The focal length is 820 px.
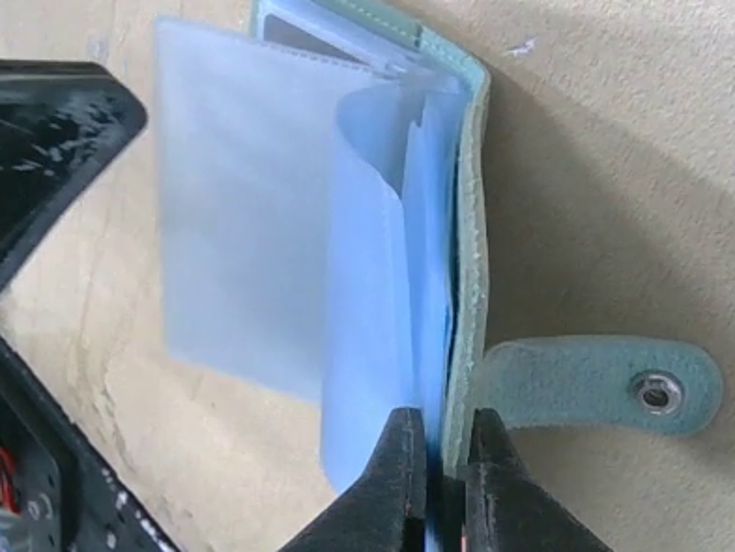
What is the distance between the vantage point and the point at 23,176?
0.176 m

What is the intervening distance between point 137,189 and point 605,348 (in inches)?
7.92

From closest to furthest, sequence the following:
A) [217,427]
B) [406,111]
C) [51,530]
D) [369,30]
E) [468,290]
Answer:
[468,290], [406,111], [369,30], [217,427], [51,530]

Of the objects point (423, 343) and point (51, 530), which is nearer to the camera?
point (423, 343)

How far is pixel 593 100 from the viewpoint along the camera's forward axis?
155mm

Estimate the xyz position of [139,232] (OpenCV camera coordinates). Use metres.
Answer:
(-0.082, -0.015, 0.308)

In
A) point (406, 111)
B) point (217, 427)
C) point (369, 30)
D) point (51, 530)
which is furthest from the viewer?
point (51, 530)

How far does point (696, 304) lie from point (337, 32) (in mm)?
106

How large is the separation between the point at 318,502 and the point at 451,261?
0.472 feet

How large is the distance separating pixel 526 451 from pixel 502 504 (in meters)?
0.093

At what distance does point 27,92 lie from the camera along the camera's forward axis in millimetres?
170

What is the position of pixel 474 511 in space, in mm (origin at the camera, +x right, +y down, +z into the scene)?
(13, 28, 93)

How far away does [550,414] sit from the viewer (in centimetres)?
15.4

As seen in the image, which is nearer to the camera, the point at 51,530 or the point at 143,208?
the point at 143,208

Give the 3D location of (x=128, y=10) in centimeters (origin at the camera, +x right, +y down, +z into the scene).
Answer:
(-7.7, -8.6, 28.1)

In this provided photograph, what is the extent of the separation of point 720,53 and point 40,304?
34.3 centimetres

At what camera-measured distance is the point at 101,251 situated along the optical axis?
1.104 feet

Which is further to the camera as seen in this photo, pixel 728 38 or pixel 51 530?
pixel 51 530

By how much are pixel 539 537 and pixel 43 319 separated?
36.0 centimetres

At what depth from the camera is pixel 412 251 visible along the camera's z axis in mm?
139

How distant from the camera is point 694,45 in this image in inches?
5.43

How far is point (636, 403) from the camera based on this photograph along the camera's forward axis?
0.149m

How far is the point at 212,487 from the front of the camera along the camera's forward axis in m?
0.306
